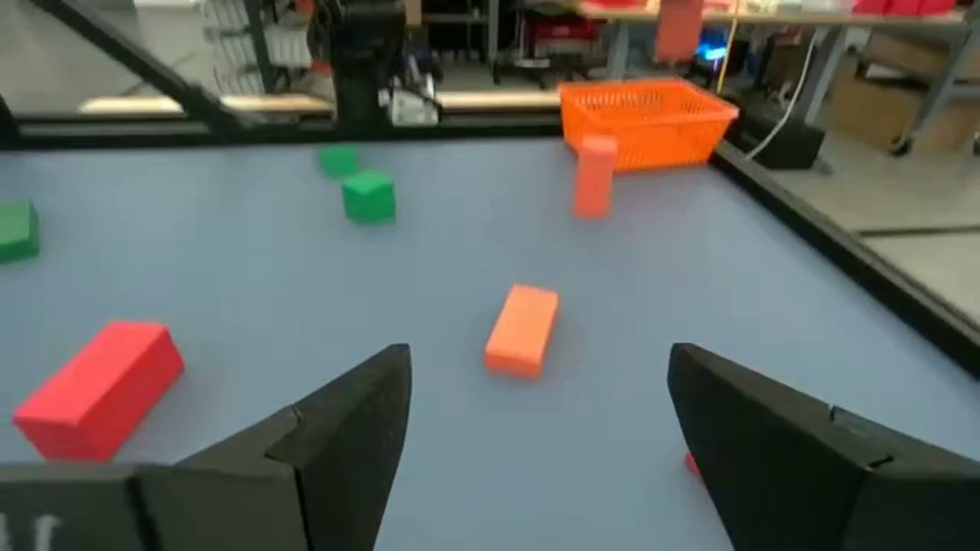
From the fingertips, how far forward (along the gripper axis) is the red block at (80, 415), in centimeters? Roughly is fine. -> 7
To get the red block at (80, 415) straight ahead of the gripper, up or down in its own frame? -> down
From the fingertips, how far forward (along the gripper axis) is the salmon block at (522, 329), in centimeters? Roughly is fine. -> 15
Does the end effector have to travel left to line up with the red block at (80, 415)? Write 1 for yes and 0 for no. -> 1
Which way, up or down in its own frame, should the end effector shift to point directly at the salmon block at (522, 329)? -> down
